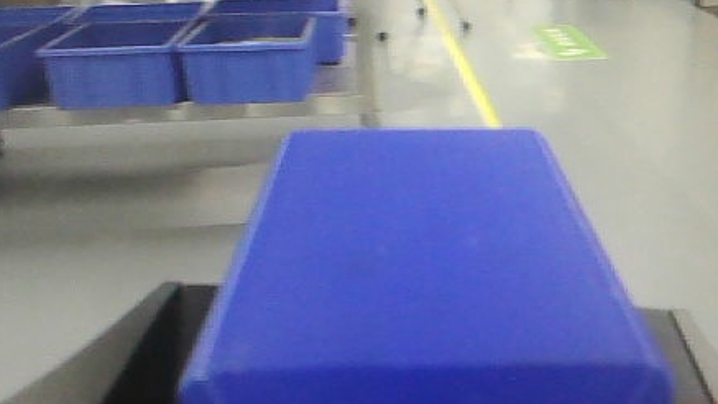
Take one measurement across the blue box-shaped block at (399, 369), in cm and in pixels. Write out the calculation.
True size ≈ 4.3 cm
Edge pixels: (188, 369), (667, 369)
Apparent size = 667 - 188 = 479 px
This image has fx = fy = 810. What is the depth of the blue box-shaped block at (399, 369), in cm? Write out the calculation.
Depth = focal length · true size / apparent size = 810 · 4.3 / 479 = 7.3 cm
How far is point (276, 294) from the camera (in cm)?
8.3
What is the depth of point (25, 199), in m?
2.591
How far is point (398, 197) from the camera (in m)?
0.104
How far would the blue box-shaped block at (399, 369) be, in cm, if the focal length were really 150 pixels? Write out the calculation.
Depth = focal length · true size / apparent size = 150 · 4.3 / 479 = 1.3 cm
